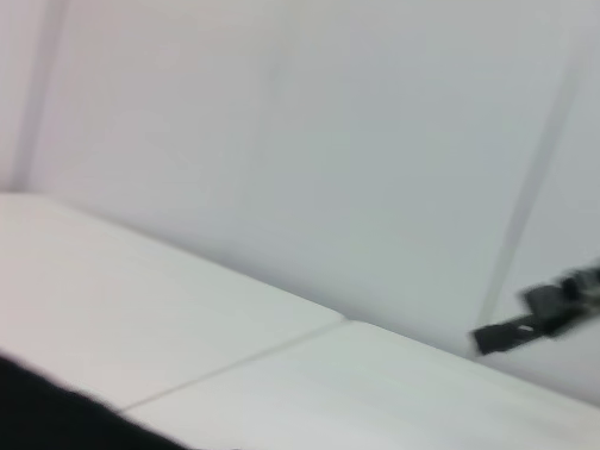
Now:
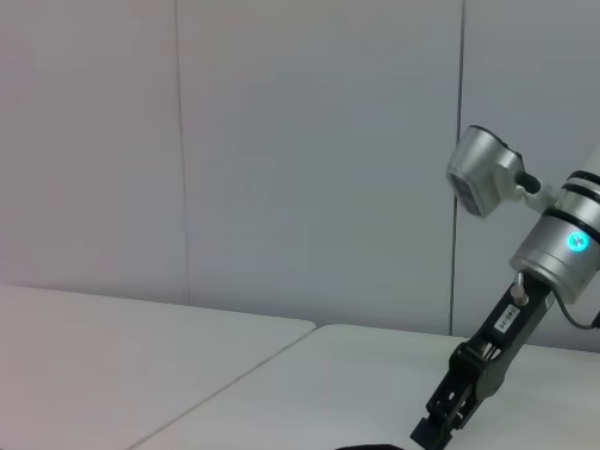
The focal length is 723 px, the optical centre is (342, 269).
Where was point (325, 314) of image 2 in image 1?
[353, 310]
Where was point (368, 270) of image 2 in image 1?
[407, 279]
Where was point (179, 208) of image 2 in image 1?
[239, 171]
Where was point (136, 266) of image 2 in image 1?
[183, 214]
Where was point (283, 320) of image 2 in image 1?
[312, 306]
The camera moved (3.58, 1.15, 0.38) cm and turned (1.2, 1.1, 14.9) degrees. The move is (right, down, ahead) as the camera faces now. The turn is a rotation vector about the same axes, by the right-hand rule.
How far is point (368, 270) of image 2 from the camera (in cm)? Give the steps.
Match in image 1: (407, 279)
Lens distortion: small
Corrected for the turn = (407, 279) rotated by (-1.2, -1.1, -14.9) degrees = (396, 279)
Shift in x = 396 − 368 = 28 px
Pixels from centre = 396 − 342 = 54 px
Depth = (focal length × move right − pixels from centre × move ahead) / shift = (723 × 3.58 − 54 × 0.38) / 28 = (2588.34 − 20.52) / 28 = 2567.82 / 28 = 91.7 cm
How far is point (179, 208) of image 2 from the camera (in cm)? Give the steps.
Match in image 1: (239, 171)
Lens distortion: small
Corrected for the turn = (239, 171) rotated by (-1.2, -1.1, -14.9) degrees = (205, 217)
Shift in x = 205 − 179 = 26 px
Pixels from centre = 205 − 342 = -137 px
Depth = (focal length × move right − pixels from centre × move ahead) / shift = (723 × 3.58 − (-137) × 0.38) / 26 = (2588.34 − (-52.06)) / 26 = 2640.4 / 26 = 101.6 cm
